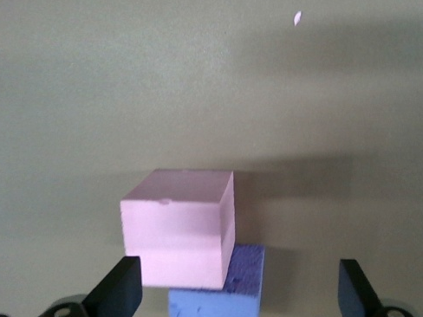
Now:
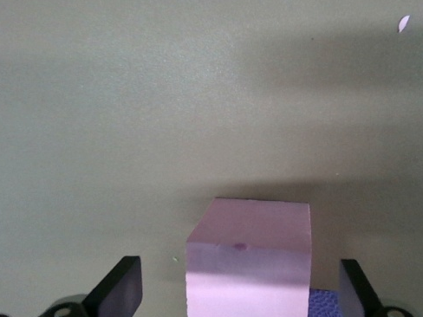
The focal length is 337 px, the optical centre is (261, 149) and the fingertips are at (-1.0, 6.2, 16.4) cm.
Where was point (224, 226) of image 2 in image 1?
[156, 188]
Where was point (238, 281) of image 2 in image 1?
[164, 230]
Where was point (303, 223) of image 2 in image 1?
[222, 185]
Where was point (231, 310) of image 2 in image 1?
[162, 255]
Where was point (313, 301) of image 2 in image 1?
[240, 253]
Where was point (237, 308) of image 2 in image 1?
[166, 253]
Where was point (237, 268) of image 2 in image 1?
[162, 220]
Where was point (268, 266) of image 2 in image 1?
[187, 217]
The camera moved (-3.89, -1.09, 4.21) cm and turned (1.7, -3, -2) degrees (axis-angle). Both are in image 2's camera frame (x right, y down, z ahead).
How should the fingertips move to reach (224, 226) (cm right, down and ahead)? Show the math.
In image 1: (156, 188)
Lens distortion: small
With the camera's turn undone = (156, 188) rotated by (-1.7, 3, 2) degrees = (173, 194)
Disparity in x = 173 - 224 = -51 px
Pixels from centre = 173 - 261 = -88 px
Depth = (focal length * move right - pixels from centre * move ahead) / disparity = (337 * (-3.89) - (-88) * 4.21) / (-51) = (-1310.93 - (-370.48)) / (-51) = -940.45 / (-51) = 18.4 cm
Right of the camera = (x - centre x) * depth / focal length = (224 - 261) * 18.4 / 337 = -2.0 cm
Down from the camera = (y - centre y) * depth / focal length = (226 - 149) * 18.4 / 337 = 4.2 cm
Offset = (right, down, depth) - fingertips = (-2.0, 4.2, 18.4) - (-1.0, 6.2, 16.4) = (-1.0, -2.0, 2.0) cm
If I closed now, would that point be between the fingertips? no
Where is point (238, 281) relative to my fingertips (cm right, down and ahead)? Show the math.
In image 1: (164, 230)
Lens distortion: small
With the camera's turn undone = (164, 230) rotated by (-1.7, 3, 2) degrees = (179, 236)
Disparity in x = 179 - 238 = -59 px
Pixels from centre = 179 - 261 = -82 px
Depth = (focal length * move right - pixels from centre * move ahead) / disparity = (337 * (-3.89) - (-82) * 4.21) / (-59) = (-1310.93 - (-345.22)) / (-59) = -965.71 / (-59) = 16.4 cm
Right of the camera = (x - centre x) * depth / focal length = (238 - 261) * 16.4 / 337 = -1.1 cm
Down from the camera = (y - centre y) * depth / focal length = (281 - 149) * 16.4 / 337 = 6.4 cm
Offset = (right, down, depth) - fingertips = (-1.1, 6.4, 16.4) - (-1.0, 6.2, 16.4) = (-0.1, 0.2, 0.0) cm
If I closed now, would that point be between the fingertips? yes
